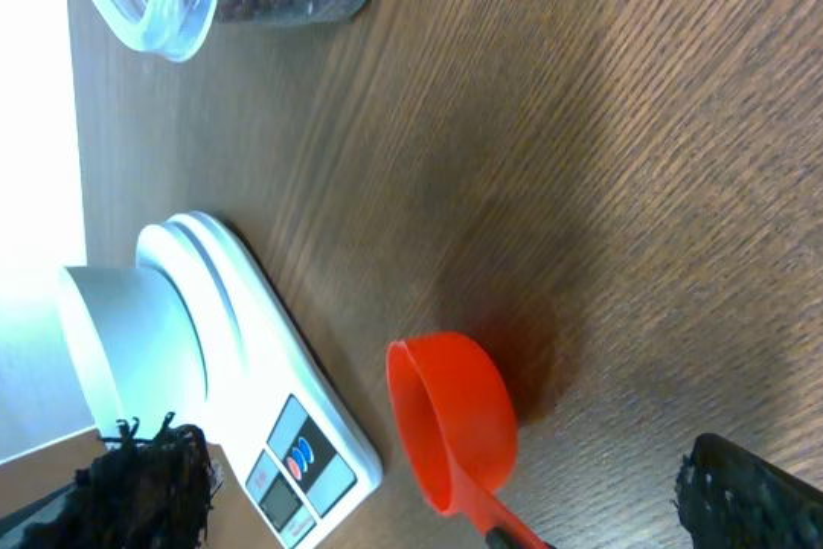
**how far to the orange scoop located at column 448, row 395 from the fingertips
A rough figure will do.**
0.05 meters

